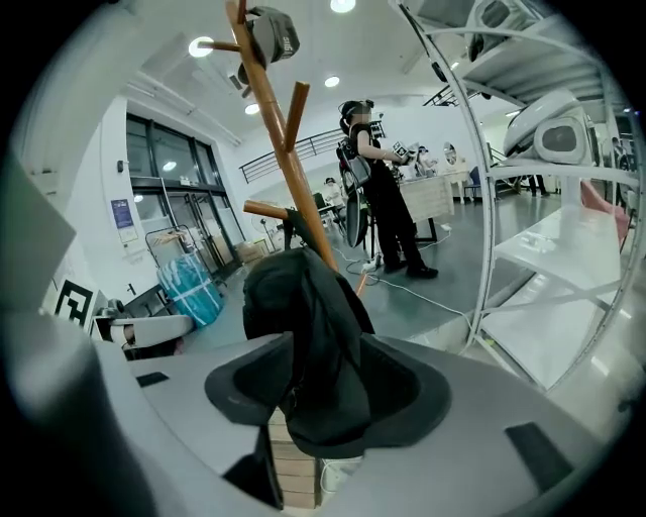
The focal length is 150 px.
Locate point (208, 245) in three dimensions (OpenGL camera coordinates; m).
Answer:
(-2.883, 0.327, -3.172)

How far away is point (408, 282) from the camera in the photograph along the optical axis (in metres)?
1.151

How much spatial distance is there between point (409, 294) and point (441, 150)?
177.74 inches

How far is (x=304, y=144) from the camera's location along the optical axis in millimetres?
5118

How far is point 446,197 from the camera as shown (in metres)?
1.278

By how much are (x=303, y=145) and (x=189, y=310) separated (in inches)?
249.49

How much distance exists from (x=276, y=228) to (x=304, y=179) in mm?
5351

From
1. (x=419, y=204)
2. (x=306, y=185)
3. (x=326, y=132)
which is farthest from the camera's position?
(x=326, y=132)

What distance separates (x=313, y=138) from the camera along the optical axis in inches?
198.13

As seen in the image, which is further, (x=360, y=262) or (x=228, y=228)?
(x=228, y=228)

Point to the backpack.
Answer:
[304, 304]

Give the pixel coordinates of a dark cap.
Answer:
(274, 35)

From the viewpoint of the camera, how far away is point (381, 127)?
4.546 metres

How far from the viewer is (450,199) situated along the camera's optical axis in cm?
127.6

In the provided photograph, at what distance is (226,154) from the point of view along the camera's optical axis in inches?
167.25

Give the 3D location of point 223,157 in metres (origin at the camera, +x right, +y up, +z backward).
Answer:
(-3.541, 3.535, -4.070)

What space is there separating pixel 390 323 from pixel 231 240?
15.867ft

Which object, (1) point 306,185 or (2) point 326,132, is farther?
(2) point 326,132

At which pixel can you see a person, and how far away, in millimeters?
(379,193), 1044 millimeters

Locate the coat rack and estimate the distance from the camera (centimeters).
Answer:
(284, 142), 18.9 centimeters

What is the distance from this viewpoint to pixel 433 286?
985 mm
